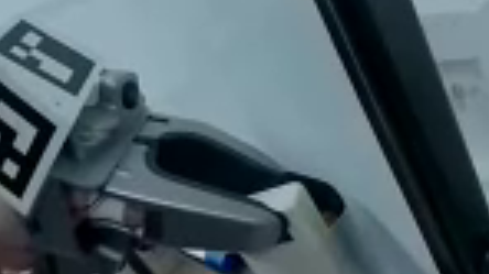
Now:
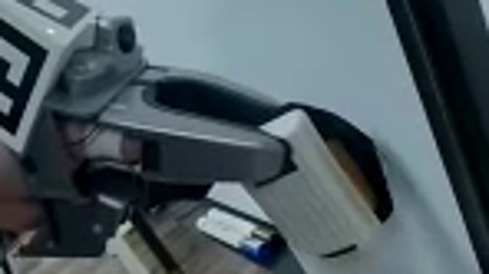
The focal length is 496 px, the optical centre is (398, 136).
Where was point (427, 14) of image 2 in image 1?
[347, 3]
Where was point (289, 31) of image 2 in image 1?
[226, 33]
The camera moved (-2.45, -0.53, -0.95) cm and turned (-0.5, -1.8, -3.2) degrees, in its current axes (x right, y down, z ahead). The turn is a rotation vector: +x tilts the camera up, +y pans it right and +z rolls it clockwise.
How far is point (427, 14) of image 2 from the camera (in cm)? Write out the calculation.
Match in image 1: (347, 3)
Lens distortion: small
Corrected for the turn = (347, 3) rotated by (0.5, 1.8, 3.2) degrees = (370, -4)
Parallax in x = 370 - 427 = -57 px
Pixels from centre = 370 - 398 = -28 px
Depth = (focal length × move right - pixels from centre × move ahead) / parallax = (496 × (-2.45) - (-28) × (-0.95)) / (-57) = (-1215.2 - 26.6) / (-57) = -1241.8 / (-57) = 21.8 cm
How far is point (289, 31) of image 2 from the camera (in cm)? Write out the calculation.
Match in image 1: (226, 33)
Lens distortion: too large to triangulate
Estimated depth ≈ 31.3 cm
